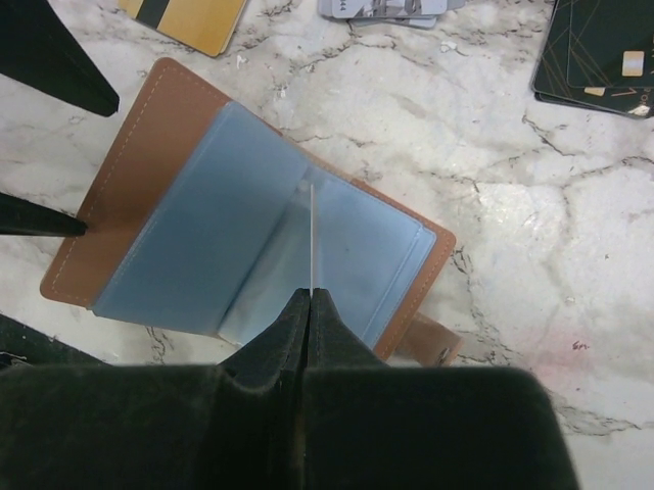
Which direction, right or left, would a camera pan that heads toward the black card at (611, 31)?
right
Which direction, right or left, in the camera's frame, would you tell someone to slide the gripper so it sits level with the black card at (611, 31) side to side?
right
